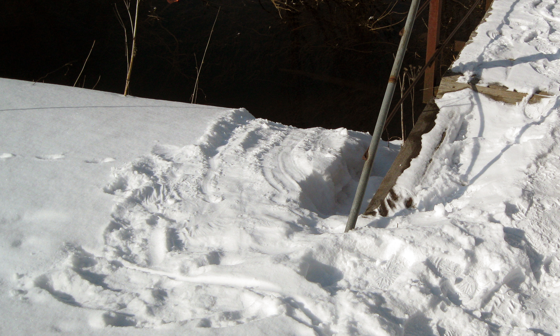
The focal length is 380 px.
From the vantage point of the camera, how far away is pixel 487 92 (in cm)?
282

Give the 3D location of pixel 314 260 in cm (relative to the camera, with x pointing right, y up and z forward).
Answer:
(16, -43, 177)

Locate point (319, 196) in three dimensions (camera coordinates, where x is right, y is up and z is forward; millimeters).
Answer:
(276, -198, 2643)

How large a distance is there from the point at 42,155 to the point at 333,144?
206 cm

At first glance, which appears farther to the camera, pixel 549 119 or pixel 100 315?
pixel 549 119

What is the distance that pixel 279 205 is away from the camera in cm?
228

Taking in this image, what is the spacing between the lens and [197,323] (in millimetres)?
1457

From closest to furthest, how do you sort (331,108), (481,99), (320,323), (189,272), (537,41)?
(320,323)
(189,272)
(481,99)
(537,41)
(331,108)

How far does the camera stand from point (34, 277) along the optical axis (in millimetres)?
1681

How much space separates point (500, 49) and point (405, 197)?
192 cm

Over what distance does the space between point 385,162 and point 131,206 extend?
2160mm

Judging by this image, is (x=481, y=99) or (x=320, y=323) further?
(x=481, y=99)

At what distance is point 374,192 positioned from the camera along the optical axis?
9.46ft

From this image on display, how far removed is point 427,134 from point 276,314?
5.70 ft

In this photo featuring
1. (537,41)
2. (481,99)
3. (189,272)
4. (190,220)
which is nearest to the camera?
(189,272)

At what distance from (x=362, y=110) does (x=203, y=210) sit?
426 cm

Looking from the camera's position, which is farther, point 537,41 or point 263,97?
point 263,97

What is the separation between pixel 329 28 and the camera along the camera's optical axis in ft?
22.2

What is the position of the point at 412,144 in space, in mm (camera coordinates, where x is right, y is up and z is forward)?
(908, 163, 2621)

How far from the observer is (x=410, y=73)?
5.73m

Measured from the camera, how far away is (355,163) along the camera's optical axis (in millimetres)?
3127

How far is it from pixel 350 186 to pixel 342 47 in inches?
166

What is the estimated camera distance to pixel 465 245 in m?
1.73
